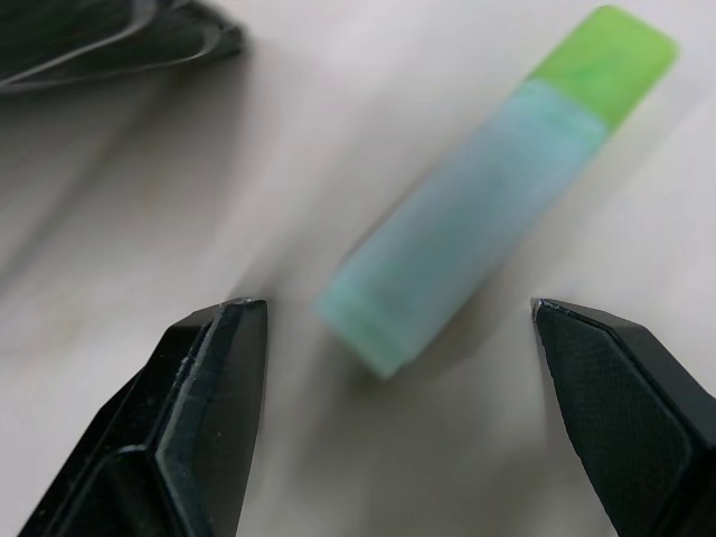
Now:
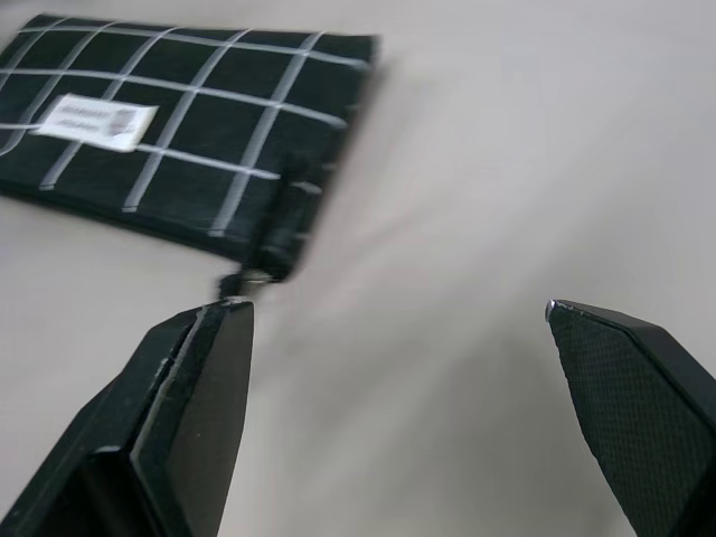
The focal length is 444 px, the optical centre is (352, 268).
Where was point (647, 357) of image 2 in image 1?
on the gripper
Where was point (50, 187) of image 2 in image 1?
out of view
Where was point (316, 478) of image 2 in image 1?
out of view
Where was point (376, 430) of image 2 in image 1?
out of view
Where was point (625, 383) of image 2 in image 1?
on the gripper
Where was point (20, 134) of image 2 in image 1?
out of view
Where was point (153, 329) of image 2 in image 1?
on the gripper
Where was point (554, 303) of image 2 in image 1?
on the gripper
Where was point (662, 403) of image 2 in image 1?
on the gripper
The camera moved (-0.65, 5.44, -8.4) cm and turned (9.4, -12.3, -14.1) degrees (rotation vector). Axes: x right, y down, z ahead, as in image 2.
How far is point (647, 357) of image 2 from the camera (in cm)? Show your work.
Same point in image 1: it moves with the camera, so can't triangulate
Depth ≈ 6.8 cm
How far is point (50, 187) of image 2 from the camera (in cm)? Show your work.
Same point in image 1: out of view, so can't triangulate
Depth ≈ 19.7 cm
